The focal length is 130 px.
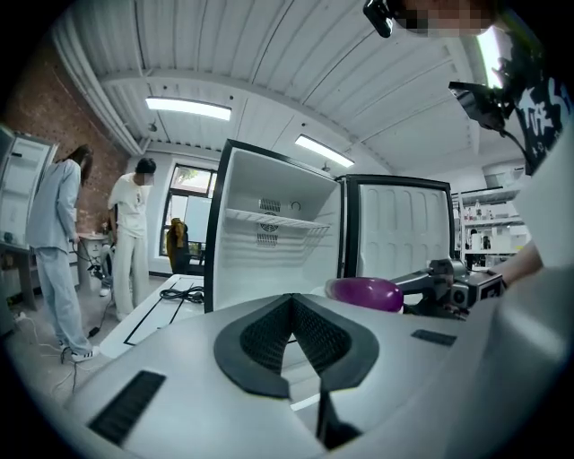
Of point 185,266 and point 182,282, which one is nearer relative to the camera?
point 182,282

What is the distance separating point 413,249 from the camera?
0.353 metres

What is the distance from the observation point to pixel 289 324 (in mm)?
97

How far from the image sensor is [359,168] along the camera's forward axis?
2.931m

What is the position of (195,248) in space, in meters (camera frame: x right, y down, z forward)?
(-2.145, 0.466, 2.740)

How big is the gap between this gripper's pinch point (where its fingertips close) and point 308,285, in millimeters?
484

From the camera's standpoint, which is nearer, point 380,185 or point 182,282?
point 380,185

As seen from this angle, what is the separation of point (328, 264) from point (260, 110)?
91.95 inches

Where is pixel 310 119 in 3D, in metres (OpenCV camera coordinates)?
(0.316, -1.552, 1.611)

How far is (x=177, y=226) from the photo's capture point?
5.654ft

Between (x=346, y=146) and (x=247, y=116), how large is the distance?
1.863 meters

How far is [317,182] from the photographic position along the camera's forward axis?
0.466m

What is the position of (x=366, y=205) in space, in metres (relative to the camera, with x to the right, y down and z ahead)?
(0.260, -0.077, 0.415)

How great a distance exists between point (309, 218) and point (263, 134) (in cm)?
240.0

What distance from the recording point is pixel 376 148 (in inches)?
86.26

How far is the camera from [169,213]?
2.593 m

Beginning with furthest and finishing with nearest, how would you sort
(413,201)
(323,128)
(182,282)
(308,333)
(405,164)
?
(405,164)
(323,128)
(182,282)
(413,201)
(308,333)

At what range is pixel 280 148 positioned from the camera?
261.6 centimetres

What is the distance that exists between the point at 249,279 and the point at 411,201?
2.180 ft

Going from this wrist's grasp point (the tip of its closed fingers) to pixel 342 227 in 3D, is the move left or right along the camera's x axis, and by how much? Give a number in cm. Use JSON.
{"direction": "right", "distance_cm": 17.8}

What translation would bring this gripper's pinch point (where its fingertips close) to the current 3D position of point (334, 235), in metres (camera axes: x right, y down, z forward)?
(0.156, -0.029, 0.364)

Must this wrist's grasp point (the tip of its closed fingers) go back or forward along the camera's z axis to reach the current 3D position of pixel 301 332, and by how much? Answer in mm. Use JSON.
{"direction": "back", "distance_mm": 21}

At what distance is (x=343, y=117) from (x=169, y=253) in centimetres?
339.8

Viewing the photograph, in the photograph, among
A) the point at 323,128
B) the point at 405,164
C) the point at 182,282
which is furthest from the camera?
the point at 405,164

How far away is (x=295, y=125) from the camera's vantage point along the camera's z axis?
193.3cm

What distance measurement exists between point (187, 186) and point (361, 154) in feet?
12.974
